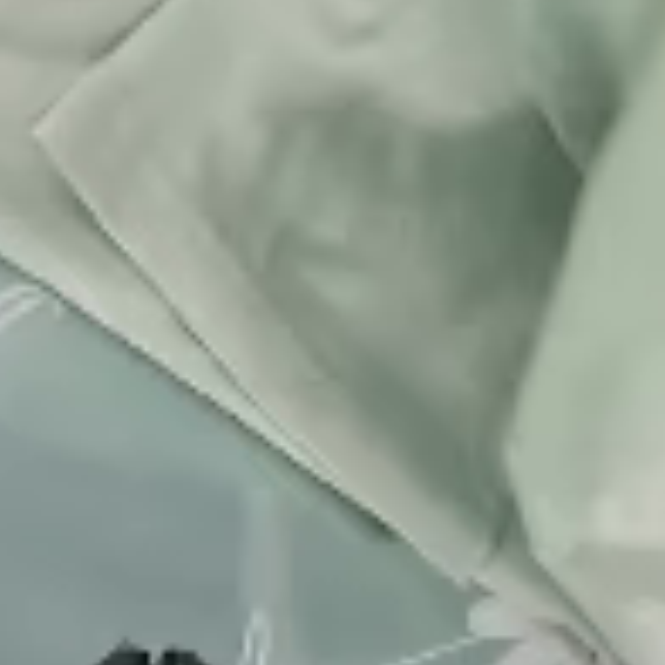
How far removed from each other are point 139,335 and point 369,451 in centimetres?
7.9

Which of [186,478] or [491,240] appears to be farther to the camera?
[491,240]

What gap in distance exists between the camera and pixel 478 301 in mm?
464

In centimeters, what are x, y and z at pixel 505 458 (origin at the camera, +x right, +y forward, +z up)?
(4.9, 46.6, -3.6)

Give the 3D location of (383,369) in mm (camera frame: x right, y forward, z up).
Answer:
(14, 443, -10)

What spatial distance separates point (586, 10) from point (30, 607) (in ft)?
0.735

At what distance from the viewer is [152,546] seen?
398 mm

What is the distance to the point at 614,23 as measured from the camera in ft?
1.518

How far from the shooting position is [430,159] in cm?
45.3

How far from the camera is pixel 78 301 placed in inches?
15.14

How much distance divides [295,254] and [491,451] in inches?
3.48

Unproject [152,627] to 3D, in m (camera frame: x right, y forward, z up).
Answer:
(-0.044, 0.398, -0.073)

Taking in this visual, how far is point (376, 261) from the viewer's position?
1.449 feet

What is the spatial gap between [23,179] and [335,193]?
0.301 ft

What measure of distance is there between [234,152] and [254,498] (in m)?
0.088

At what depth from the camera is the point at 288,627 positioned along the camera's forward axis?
1.390 ft

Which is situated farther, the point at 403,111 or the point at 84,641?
the point at 403,111

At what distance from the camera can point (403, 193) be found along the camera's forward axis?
17.60 inches

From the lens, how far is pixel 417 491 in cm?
45.1
